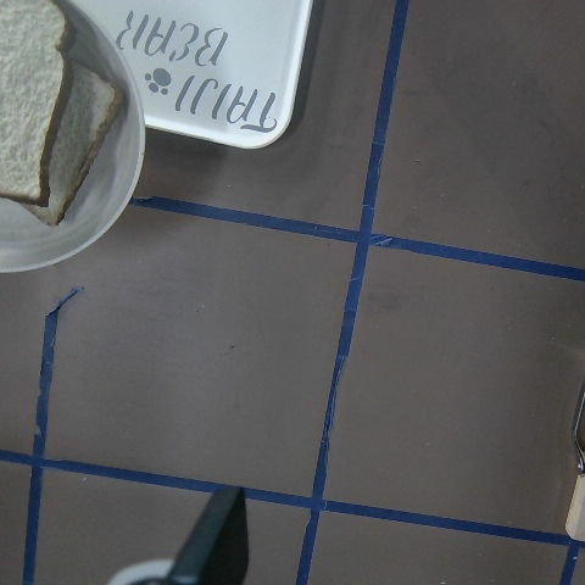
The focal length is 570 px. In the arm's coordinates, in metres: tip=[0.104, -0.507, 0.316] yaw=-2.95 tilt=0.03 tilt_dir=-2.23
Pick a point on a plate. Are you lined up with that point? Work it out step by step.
Plate: at (17, 243)
Spot straight below the gripper: (379, 326)
Gap right in the picture ≈ -0.241 m
Gap up in the picture ≈ 0.075 m
Picture right, in the arm's axes = (cos(yaw), sin(yaw)) = (cos(-2.95), sin(-2.95)) = (-0.982, -0.190)
Picture up, in the arm's axes = (-sin(yaw), cos(yaw)) = (0.190, -0.982)
Move = gap right × picture right + gap up × picture up = -0.241 × (-0.982, -0.190) + 0.075 × (0.190, -0.982) = (0.251, -0.028) m
Target = tip + move = (0.104, -0.507) + (0.251, -0.028) = (0.355, -0.535) m
Distance to move = √(0.251² + (-0.028)²) = 0.253 m
Lined up (within 0.02 m)? 0.253 ≥ 0.02, so no
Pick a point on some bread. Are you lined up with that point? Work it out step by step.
Bread: at (93, 98)
Spot straight below the gripper: (379, 326)
Gap right in the picture ≈ -0.172 m
Gap up in the picture ≈ 0.160 m
Picture right, in the arm's axes = (cos(yaw), sin(yaw)) = (cos(-2.95), sin(-2.95)) = (-0.982, -0.190)
Picture up, in the arm's axes = (-sin(yaw), cos(yaw)) = (0.190, -0.982)
Move = gap right × picture right + gap up × picture up = -0.172 × (-0.982, -0.190) + 0.160 × (0.190, -0.982) = (0.199, -0.124) m
Target = tip + move = (0.104, -0.507) + (0.199, -0.124) = (0.303, -0.631) m
Distance to move = √(0.199² + (-0.124)²) = 0.234 m
Lined up (within 0.02 m)? 0.234 ≥ 0.02, so no
